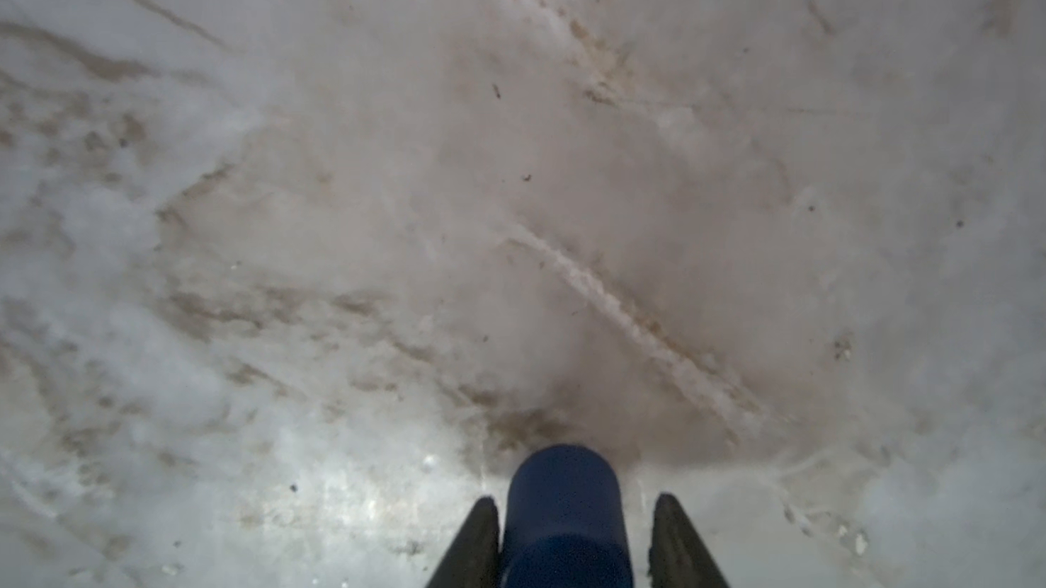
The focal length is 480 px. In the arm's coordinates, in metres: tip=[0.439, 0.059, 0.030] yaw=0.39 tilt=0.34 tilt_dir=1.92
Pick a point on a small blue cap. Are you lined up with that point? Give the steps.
Small blue cap: at (566, 557)
Where the gripper would land: (571, 521)
Offset right in the picture ~ -0.001 m
Offset up in the picture ~ 0.001 m
Picture right, in the arm's axes = (cos(yaw), sin(yaw)) = (cos(0.39), sin(0.39)) = (0.925, 0.380)
Picture up, in the arm's axes = (-sin(yaw), cos(yaw)) = (-0.380, 0.925)
Move = offset right * picture right + offset up * picture up = -0.001 * (0.925, 0.380) + 0.001 * (-0.380, 0.925) = (-0.001, 0.001) m
Target = tip + move = (0.439, 0.059) + (-0.001, 0.001) = (0.438, 0.060) m
Distance to move = sqrt((-0.001)**2 + 0.001**2) = 0.001 m
Lined up (within 0.02 m)? 0.001 < 0.02, so yes
